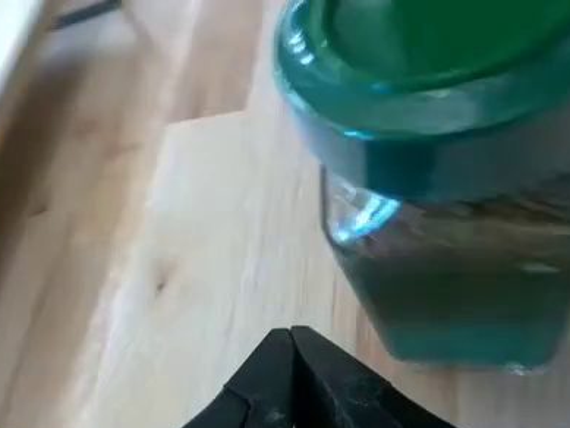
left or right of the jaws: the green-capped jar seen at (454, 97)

Right

